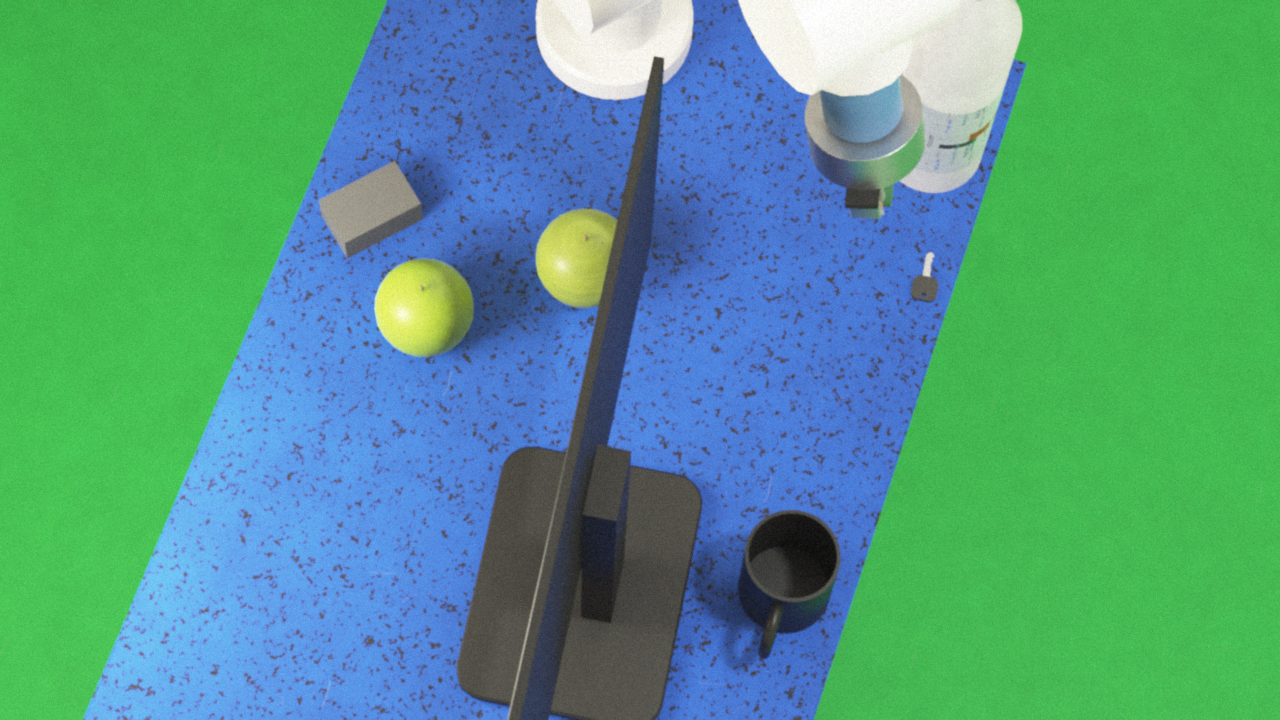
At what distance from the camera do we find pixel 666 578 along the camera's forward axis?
7.551 ft

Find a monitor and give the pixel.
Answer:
(587, 527)

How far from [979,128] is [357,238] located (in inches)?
20.93

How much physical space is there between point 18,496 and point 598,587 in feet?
3.315

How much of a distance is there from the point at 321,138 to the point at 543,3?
2.438 feet

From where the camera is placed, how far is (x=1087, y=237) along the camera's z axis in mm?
3130

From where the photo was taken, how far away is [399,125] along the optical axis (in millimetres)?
2455

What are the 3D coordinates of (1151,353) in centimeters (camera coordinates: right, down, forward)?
(56.1, -0.7, 308.2)

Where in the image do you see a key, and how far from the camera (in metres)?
(925, 283), 2.409 metres

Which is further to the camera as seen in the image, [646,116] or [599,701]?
[599,701]

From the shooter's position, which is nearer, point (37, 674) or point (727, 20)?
point (727, 20)

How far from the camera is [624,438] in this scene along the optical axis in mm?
2355

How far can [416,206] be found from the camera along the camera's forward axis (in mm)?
2392

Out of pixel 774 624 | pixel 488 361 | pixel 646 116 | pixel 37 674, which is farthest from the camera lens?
pixel 37 674

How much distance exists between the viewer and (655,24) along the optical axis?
2.438 m

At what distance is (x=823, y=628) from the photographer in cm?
230.0

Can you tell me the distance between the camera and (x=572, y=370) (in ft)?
7.796

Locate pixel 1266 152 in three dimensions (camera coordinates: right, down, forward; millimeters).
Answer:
(708, -234, 3174)

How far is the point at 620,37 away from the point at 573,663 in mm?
544
